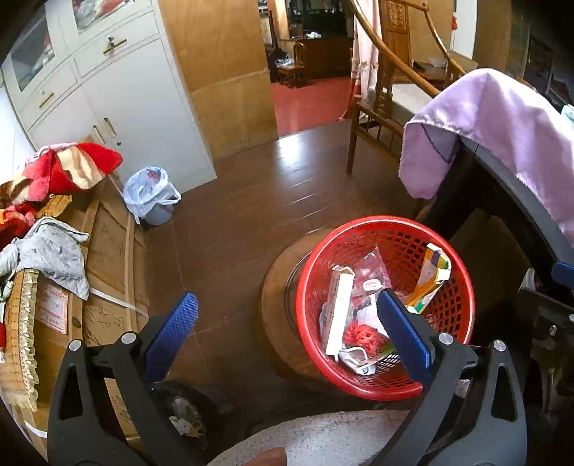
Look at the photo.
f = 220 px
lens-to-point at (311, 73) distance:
2562 mm.
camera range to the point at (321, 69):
2546 mm.
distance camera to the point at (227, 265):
862 mm.
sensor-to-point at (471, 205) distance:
279 mm.
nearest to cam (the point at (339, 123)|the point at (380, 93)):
The point at (380, 93).
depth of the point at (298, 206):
1024 mm.
